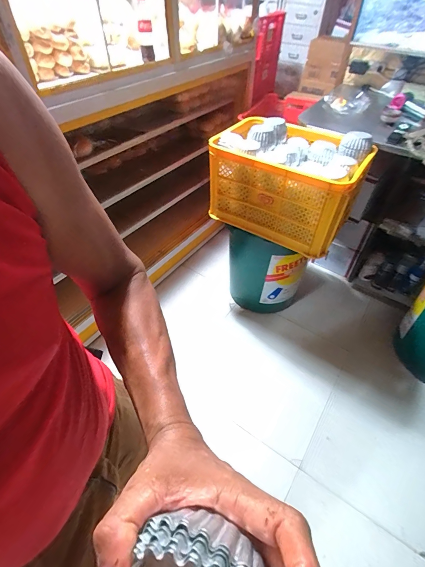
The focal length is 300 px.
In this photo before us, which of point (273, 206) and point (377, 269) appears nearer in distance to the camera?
point (273, 206)

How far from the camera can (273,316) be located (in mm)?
1512

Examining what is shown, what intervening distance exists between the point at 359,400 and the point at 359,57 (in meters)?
1.463

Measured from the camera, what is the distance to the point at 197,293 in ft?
5.441

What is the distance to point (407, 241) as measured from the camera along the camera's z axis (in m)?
1.370

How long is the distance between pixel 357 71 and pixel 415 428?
153.0 centimetres

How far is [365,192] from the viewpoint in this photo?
4.288ft

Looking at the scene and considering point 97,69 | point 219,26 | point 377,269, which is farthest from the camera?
point 377,269

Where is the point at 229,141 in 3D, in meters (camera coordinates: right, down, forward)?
(0.059, -0.489, 1.020)

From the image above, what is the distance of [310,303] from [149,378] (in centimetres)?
139.6

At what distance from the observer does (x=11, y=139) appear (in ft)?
0.613

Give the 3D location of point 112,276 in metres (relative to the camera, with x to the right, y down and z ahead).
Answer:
(-0.114, -0.008, 0.337)

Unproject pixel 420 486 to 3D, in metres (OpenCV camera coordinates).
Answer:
(0.724, 0.706, 1.030)

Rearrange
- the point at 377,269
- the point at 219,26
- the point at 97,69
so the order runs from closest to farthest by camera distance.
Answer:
the point at 97,69 < the point at 219,26 < the point at 377,269

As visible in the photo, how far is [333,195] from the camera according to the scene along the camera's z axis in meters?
0.862

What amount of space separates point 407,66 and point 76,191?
1.467m

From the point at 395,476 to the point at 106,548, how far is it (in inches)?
49.99

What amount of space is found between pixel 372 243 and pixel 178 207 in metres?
1.326

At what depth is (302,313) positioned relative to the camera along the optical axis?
1.505 meters

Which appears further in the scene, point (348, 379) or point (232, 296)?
point (232, 296)

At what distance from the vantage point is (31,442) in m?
0.241

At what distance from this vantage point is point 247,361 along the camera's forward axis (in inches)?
55.84

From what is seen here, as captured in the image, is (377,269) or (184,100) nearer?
(184,100)
